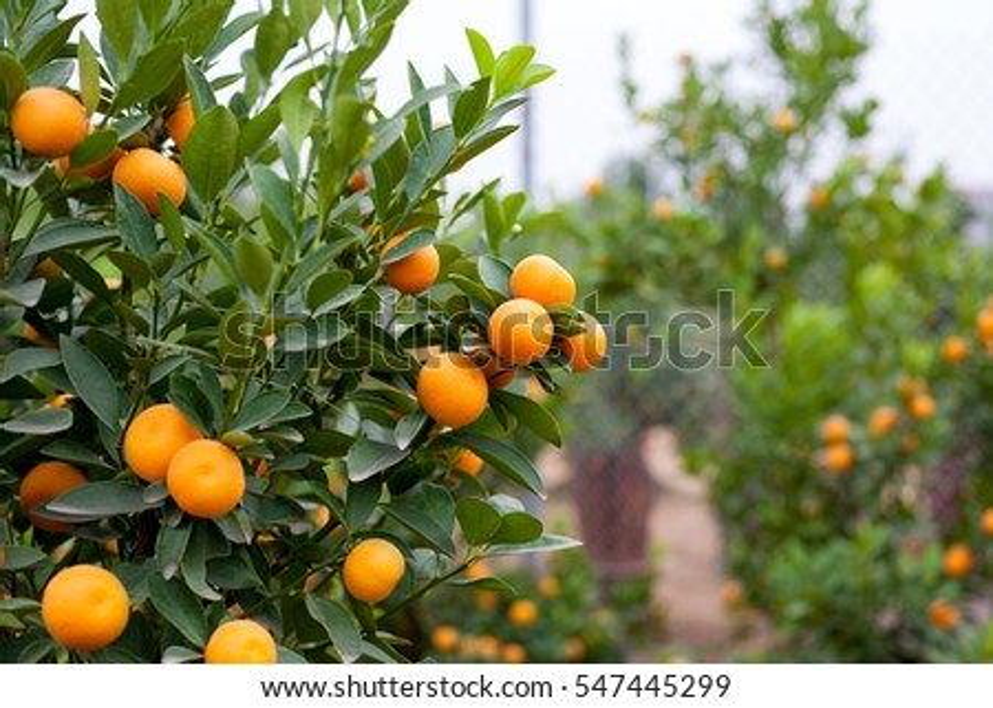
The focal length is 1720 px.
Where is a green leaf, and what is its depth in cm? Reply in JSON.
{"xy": [98, 501], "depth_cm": 87.4}
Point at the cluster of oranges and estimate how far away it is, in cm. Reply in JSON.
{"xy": [506, 336], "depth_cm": 88.5}
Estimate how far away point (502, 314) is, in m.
0.887
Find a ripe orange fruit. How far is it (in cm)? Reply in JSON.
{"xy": [84, 607], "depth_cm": 84.3}
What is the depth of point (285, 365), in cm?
89.8
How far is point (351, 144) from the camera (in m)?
0.811
